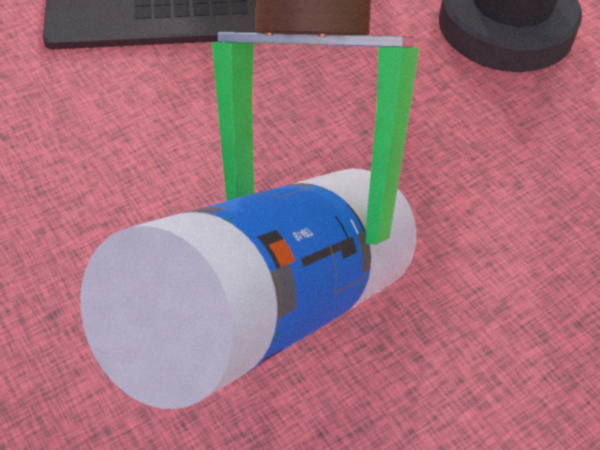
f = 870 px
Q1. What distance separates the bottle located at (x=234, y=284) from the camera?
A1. 39.2cm

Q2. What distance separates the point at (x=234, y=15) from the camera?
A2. 86.2cm

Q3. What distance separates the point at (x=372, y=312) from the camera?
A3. 66.8cm

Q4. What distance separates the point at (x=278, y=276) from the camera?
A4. 42.5cm

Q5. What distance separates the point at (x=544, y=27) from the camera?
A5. 83.4cm

